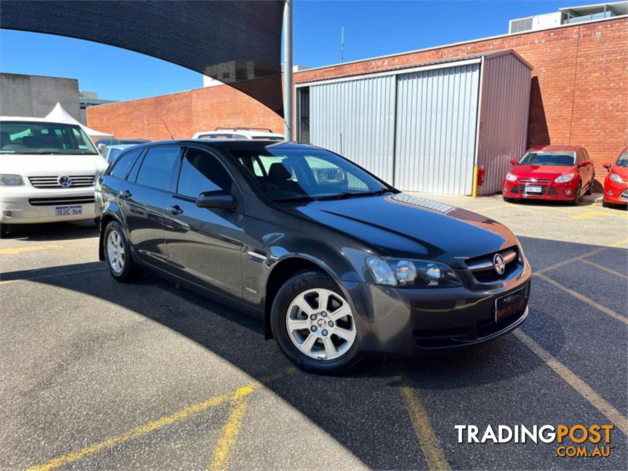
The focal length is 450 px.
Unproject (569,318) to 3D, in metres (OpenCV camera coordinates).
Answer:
(2.36, 0.76, 4.12)

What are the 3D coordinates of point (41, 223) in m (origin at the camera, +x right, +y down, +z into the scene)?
(-4.96, -0.22, 8.14)

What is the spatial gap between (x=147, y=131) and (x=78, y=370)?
38208 mm

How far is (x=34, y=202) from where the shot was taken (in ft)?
23.8

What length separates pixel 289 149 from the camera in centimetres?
443

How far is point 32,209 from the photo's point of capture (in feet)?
23.8

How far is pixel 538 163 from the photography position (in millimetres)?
12758

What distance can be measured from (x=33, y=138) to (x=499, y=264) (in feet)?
27.8

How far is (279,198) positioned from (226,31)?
6610 millimetres

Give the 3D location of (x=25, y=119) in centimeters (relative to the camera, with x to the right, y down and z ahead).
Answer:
(-547, -221, 849)

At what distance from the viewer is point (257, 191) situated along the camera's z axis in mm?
3502

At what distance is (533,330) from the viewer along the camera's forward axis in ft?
12.5

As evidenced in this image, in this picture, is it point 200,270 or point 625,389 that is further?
point 200,270

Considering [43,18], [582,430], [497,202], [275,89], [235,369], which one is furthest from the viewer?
[497,202]

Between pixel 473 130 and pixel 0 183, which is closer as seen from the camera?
pixel 0 183

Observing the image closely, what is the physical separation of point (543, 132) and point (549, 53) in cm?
271

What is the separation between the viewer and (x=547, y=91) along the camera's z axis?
16.0 m

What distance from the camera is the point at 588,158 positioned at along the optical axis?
13.6 metres

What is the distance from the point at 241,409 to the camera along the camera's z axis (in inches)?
106

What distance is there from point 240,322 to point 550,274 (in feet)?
12.9

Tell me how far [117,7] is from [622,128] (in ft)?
49.8

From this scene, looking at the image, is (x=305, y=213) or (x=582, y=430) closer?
(x=582, y=430)

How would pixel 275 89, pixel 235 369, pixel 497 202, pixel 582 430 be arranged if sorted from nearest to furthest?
pixel 582 430 < pixel 235 369 < pixel 275 89 < pixel 497 202
